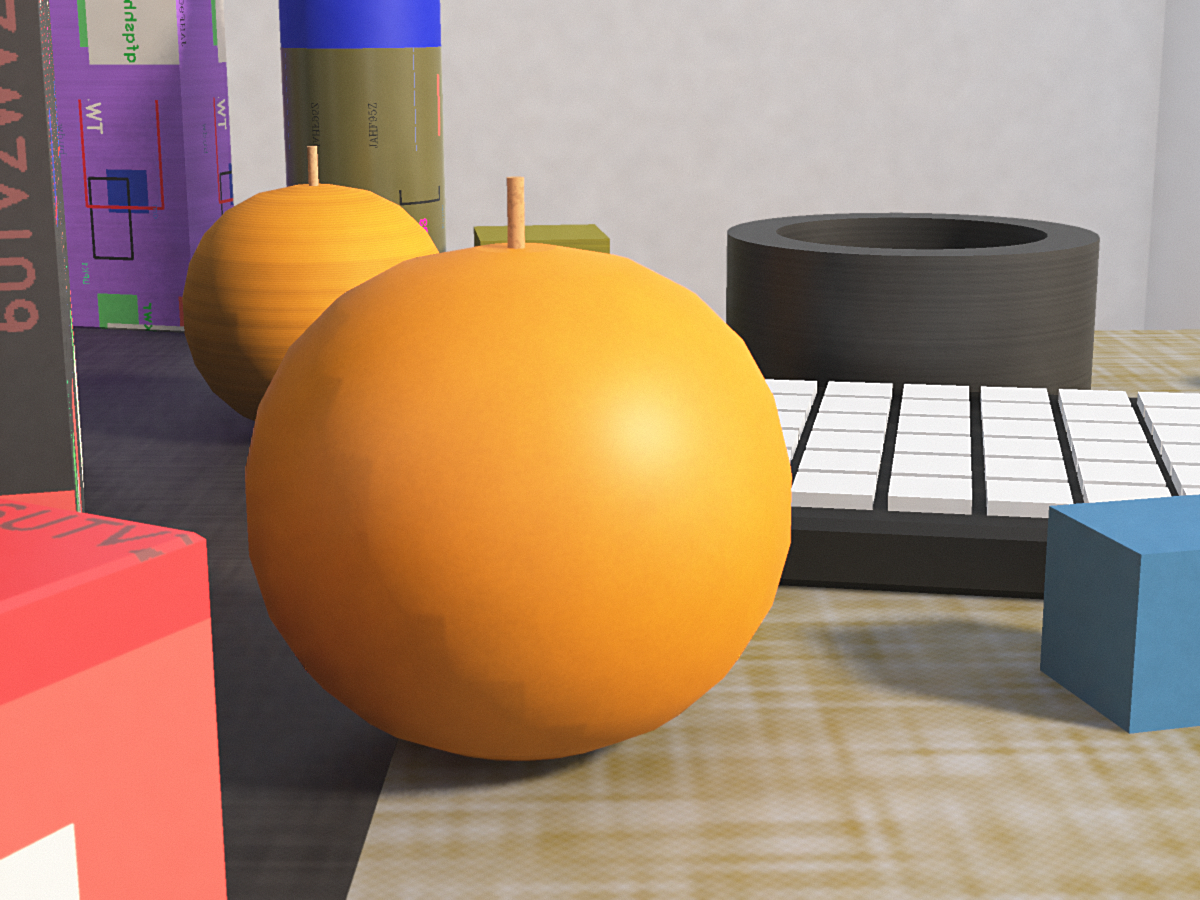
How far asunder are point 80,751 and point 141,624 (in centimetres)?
1.3

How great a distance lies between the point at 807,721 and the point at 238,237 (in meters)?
0.230

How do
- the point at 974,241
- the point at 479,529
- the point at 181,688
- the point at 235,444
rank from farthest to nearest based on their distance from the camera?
the point at 974,241 > the point at 235,444 > the point at 479,529 > the point at 181,688

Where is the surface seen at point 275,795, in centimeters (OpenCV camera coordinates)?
(-4.6, 4.9, 26.0)

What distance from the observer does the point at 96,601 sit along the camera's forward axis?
0.168 metres

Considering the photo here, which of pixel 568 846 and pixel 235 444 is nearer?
pixel 568 846

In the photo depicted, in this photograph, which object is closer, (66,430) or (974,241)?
(66,430)

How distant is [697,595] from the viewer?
24.4cm

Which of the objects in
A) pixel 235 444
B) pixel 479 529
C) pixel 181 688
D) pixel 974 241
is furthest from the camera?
pixel 974 241

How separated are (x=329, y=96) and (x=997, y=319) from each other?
22.7 cm

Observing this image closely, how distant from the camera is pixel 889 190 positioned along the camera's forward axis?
3.699m

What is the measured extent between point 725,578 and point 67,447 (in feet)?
0.305

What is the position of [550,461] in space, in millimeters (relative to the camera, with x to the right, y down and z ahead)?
(-6, 1, 234)

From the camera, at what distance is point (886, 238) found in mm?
553

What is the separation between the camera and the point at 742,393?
25.4 centimetres

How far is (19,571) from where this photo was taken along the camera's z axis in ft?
0.551

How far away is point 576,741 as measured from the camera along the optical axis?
0.833 ft

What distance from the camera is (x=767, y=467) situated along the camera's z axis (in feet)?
0.835

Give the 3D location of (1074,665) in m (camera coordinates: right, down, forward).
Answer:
(0.078, 0.035, 0.297)

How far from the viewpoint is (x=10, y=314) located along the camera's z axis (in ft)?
0.808

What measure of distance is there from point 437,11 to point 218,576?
280mm

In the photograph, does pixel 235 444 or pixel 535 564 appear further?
pixel 235 444

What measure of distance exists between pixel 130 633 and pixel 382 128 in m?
0.420
